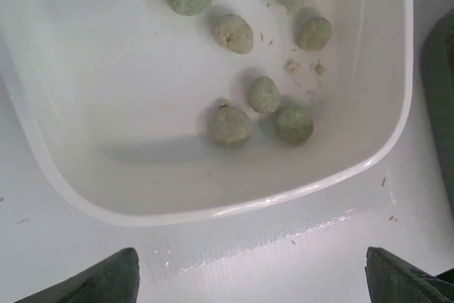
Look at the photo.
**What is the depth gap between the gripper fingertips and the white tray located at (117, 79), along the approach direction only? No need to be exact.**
roughly 18cm

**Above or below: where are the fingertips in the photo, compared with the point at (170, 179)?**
below

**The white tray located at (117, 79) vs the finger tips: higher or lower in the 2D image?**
higher

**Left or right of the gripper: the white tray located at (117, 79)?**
left

